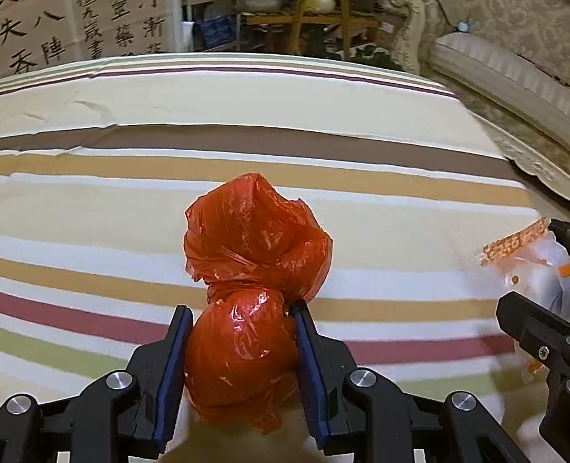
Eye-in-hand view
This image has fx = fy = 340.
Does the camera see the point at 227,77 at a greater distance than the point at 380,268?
yep
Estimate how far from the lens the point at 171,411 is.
75 mm
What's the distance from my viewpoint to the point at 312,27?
1173 mm
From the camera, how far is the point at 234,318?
96 mm
